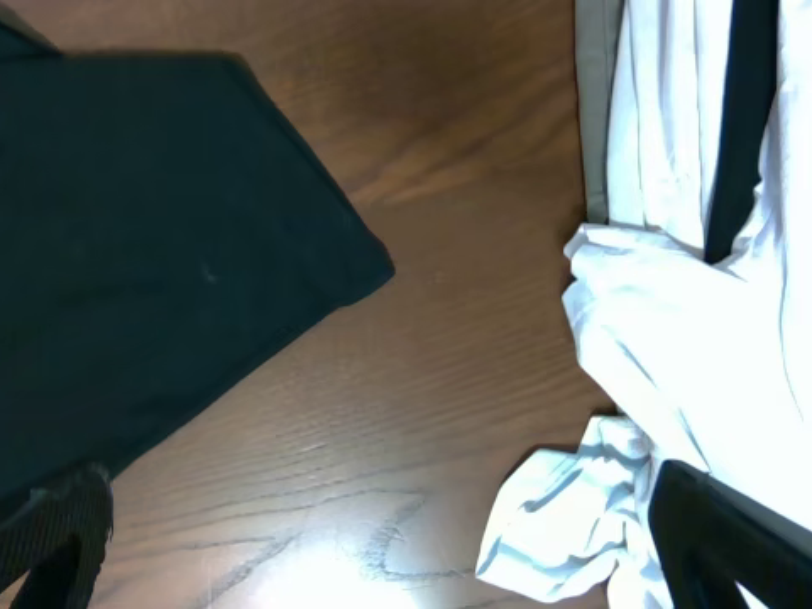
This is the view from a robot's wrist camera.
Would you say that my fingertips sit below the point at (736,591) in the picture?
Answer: no
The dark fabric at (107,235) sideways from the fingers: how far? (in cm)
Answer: 17.6 left
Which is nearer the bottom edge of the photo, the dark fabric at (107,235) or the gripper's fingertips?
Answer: the gripper's fingertips
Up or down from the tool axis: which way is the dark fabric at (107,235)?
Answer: down
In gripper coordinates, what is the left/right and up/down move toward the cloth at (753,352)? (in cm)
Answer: 19.6 right, 7.2 down
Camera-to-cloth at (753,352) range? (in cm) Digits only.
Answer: 28.6
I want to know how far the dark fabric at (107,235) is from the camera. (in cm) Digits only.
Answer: 35.2
